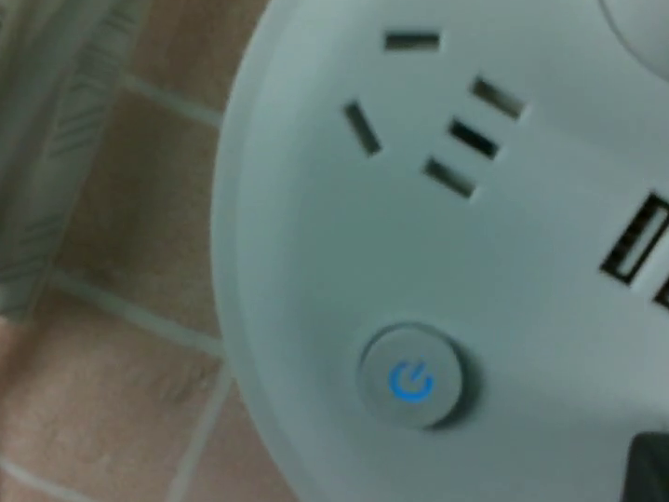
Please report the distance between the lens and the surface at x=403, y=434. The distance from the camera to the surface at x=403, y=434 is 12.6 cm.
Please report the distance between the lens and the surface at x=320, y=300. The distance from the camera to the surface at x=320, y=300 is 12.5 cm.
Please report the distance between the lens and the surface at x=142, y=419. The distance from the camera to the surface at x=142, y=419 is 16.3 cm.
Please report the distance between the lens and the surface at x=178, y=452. The distance from the camera to the surface at x=178, y=452 is 16.3 cm.
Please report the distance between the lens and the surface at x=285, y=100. The distance from the camera to the surface at x=285, y=100 is 12.3 cm.
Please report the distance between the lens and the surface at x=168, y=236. The distance from the camera to the surface at x=168, y=236 is 15.8 cm.
